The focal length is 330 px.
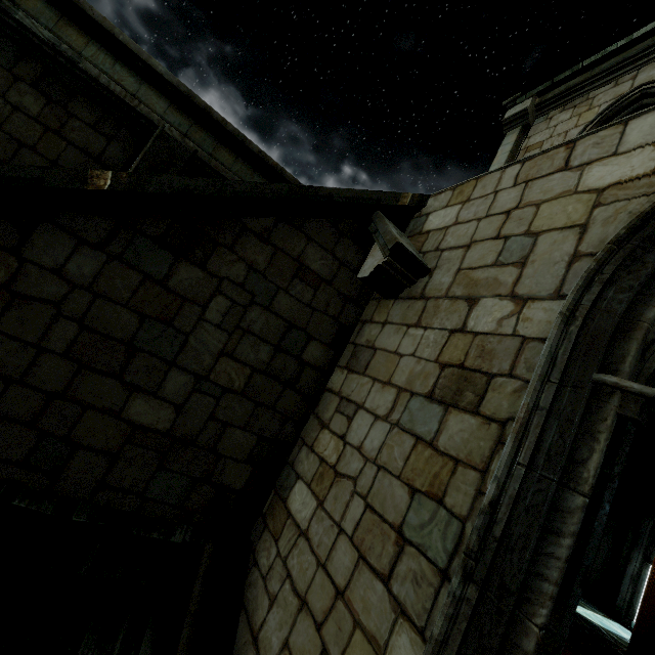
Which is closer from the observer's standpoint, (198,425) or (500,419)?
(500,419)

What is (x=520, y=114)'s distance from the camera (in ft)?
24.9

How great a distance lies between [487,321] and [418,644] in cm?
238

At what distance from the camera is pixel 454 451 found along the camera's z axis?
100 inches

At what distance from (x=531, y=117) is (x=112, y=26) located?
8316mm

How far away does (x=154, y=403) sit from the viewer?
3.55m

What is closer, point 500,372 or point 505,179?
point 500,372

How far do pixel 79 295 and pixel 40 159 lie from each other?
134 inches

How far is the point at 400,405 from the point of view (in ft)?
10.6

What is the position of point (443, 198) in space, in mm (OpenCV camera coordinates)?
(1610, -1794, 4539)

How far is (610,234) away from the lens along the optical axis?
7.96ft

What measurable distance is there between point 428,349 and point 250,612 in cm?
333

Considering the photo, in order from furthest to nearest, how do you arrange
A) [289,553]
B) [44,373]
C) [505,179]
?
[505,179]
[289,553]
[44,373]

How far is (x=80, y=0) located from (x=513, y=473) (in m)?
7.83

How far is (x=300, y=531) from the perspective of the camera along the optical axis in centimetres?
347

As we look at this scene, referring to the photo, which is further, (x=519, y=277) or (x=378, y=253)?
(x=378, y=253)

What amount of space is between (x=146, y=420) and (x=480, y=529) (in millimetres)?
3266

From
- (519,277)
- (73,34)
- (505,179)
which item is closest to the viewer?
(519,277)

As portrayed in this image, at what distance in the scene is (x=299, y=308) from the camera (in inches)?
167

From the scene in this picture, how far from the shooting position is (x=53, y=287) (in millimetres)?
3092

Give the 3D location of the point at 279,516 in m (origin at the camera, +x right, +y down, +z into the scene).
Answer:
(-0.56, 2.22, 3.86)

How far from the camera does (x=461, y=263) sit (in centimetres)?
358

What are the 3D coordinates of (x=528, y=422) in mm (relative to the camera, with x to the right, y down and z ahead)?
(1349, 635, 2197)
